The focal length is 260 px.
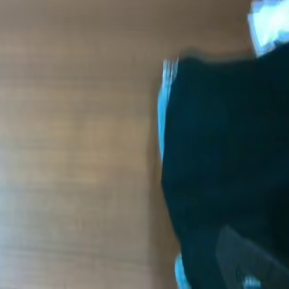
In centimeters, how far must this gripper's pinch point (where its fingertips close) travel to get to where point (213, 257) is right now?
22.5

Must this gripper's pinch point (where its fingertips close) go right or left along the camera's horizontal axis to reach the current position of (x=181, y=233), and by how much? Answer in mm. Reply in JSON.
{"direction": "right", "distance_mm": 58}

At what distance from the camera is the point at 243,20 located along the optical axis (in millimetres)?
496

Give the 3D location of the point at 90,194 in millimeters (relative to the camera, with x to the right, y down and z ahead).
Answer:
(-67, 62, 315)

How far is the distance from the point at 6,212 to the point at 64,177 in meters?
0.079

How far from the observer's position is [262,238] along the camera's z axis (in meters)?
0.303

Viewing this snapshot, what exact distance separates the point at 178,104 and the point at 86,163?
0.150 meters

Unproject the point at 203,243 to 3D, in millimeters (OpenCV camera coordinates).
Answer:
(61, 105, 291)

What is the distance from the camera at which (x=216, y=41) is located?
1.520 ft

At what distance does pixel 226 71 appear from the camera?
0.396m

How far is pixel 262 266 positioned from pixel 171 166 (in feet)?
0.851

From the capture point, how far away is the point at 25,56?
39.4cm

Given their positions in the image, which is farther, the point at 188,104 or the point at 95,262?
the point at 188,104

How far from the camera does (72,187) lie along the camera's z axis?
0.315 meters

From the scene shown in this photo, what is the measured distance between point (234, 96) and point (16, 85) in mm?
313

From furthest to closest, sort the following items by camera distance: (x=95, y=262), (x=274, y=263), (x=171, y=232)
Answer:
1. (x=171, y=232)
2. (x=95, y=262)
3. (x=274, y=263)

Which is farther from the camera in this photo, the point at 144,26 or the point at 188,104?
the point at 144,26

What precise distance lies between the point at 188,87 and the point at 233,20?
203 millimetres

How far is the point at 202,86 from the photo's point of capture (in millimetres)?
381

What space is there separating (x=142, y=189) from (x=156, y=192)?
0.059ft

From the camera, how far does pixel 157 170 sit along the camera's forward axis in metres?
0.344

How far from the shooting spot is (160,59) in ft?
1.406

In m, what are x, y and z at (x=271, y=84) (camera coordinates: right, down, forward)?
(0.171, -0.083, 0.393)

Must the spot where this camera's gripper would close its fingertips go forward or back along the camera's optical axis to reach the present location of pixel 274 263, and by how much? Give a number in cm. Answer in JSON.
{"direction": "back", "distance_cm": 2.0}

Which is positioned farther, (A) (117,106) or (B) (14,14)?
(B) (14,14)

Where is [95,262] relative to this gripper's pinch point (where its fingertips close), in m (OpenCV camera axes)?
(-0.038, 0.096, 0.190)

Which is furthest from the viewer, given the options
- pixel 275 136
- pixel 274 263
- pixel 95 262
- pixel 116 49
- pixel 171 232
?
pixel 116 49
